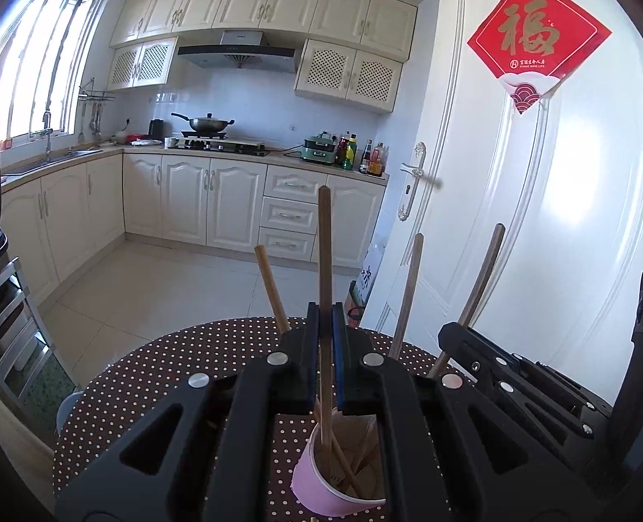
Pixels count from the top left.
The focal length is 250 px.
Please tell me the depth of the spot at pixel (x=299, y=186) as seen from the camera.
From the lens, the spot at pixel (x=299, y=186) is about 1.58 m away.
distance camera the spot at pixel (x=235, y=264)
The image puts the spot at pixel (x=235, y=264) at a depth of 1.74 m.
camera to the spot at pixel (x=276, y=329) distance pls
The range from the camera to the spot at pixel (x=276, y=329) is 0.35 m.
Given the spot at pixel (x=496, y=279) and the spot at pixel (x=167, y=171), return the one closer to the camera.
Of the spot at pixel (x=496, y=279) and the spot at pixel (x=167, y=171), the camera is closer to the spot at pixel (x=496, y=279).
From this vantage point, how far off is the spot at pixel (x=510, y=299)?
Relative to the camera, the spot at pixel (x=510, y=299) sits at a depth of 0.37 m.
